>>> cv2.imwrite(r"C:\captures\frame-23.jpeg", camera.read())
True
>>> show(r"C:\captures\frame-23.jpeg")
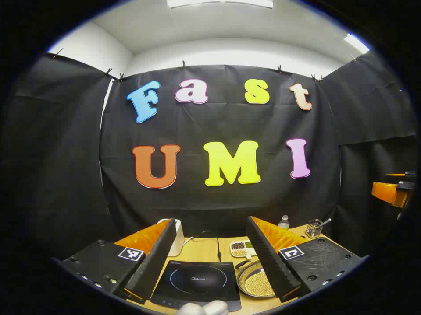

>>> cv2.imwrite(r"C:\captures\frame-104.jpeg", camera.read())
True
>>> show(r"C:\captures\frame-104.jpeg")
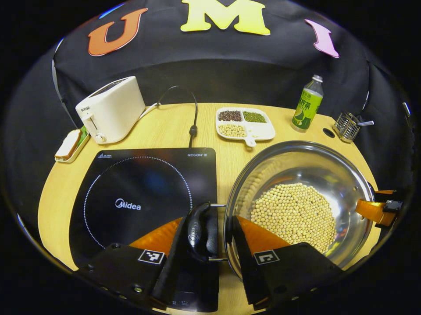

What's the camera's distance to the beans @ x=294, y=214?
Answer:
approx. 17.1 cm
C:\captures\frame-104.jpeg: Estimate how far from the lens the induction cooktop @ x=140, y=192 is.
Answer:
approx. 18.4 cm
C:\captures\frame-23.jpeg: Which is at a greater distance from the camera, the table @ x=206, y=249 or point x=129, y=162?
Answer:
point x=129, y=162
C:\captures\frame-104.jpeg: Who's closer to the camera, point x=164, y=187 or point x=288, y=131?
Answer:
point x=164, y=187
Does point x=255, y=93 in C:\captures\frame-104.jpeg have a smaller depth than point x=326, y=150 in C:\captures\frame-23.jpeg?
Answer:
yes
